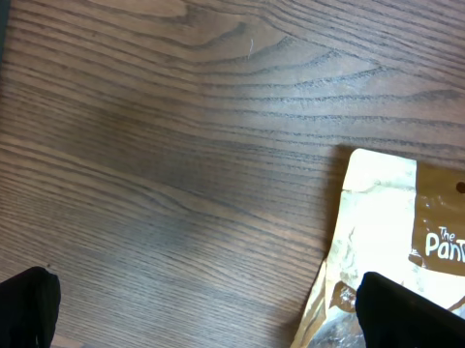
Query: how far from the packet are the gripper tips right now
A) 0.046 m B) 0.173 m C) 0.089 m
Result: B)
